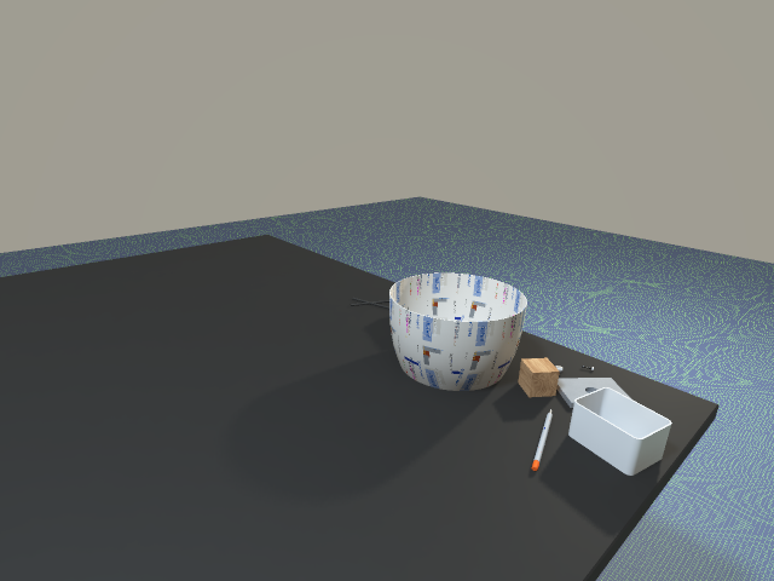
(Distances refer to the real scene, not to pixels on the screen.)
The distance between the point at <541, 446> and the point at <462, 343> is 0.183 metres.
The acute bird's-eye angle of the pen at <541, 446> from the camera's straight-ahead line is 25°.
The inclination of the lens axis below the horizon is 20°.
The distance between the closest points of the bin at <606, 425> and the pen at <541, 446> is 0.027 metres.
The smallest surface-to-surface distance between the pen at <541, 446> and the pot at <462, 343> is 0.099 metres.
